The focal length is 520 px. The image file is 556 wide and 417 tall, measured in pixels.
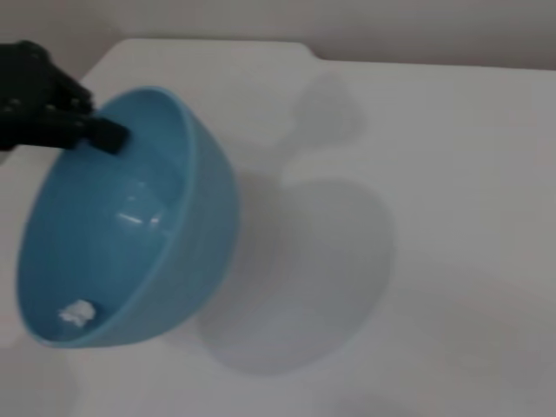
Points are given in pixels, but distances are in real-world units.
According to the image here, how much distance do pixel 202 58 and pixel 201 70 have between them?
28 mm

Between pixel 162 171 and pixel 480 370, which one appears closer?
pixel 480 370

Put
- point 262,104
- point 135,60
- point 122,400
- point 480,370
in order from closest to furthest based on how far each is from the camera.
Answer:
point 480,370, point 122,400, point 262,104, point 135,60

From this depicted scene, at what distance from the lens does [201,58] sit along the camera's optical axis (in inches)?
26.19

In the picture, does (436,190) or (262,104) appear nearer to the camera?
(436,190)

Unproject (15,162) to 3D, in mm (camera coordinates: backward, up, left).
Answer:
(-730, 66, 369)

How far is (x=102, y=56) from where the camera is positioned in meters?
0.873

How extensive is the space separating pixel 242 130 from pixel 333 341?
26.3 centimetres

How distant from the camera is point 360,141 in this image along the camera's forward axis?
43.6 centimetres

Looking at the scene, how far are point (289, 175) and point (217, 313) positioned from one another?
0.437ft

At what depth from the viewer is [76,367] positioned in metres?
0.426

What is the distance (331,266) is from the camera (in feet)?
1.209

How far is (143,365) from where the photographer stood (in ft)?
1.288

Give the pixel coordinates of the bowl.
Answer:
[201, 244]

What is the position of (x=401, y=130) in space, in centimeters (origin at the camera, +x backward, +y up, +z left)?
(-41.9, 6.3, -9.4)

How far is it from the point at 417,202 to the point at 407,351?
11.0 cm

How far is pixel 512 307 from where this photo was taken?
0.961 feet

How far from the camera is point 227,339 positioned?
37.1 centimetres
